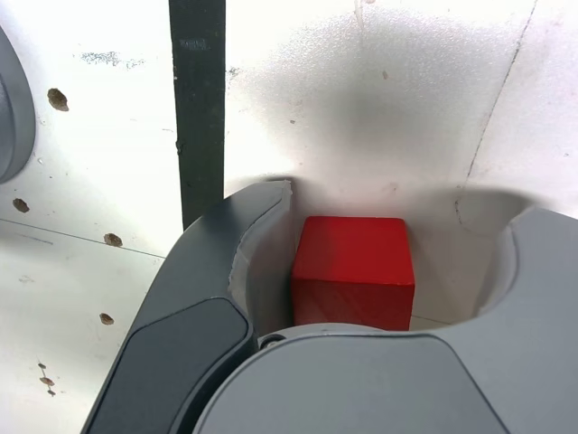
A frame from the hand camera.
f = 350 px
Which is closer to the camera if you compare the point at (502, 165) and the point at (194, 325)?

the point at (194, 325)

What's the camera's distance to the red cube at (354, 272)?

roughly 117 millimetres

Does the camera see the point at (224, 20) from a shorter distance than the point at (121, 126)? (yes/no)

yes

What's the camera depth reading for the point at (419, 46)?

roughly 110 millimetres

For this image, determine the depth of the point at (252, 31).

roughly 116 millimetres

I'd like the distance from the camera to the point at (340, 342).

roughly 60 millimetres

